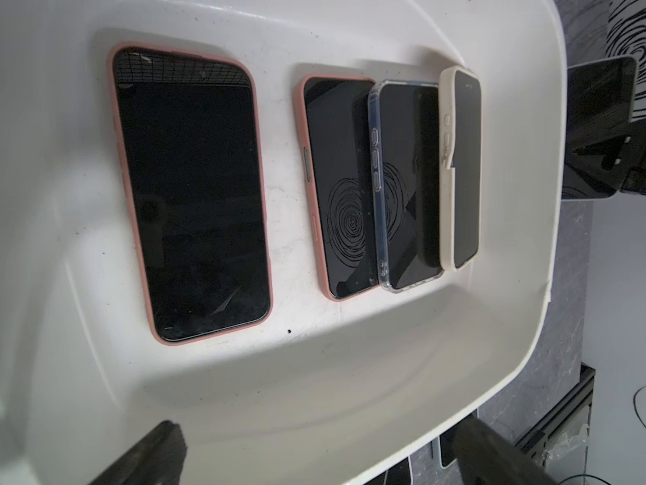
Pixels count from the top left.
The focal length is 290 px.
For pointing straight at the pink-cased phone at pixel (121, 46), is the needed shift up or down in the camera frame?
up

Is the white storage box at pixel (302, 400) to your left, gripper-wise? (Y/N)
Y

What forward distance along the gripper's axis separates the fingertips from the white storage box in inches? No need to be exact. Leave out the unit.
3

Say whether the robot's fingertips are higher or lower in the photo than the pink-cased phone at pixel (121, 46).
lower

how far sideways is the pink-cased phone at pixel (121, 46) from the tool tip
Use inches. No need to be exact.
4 left

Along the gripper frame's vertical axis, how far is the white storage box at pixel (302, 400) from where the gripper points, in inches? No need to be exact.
4 down

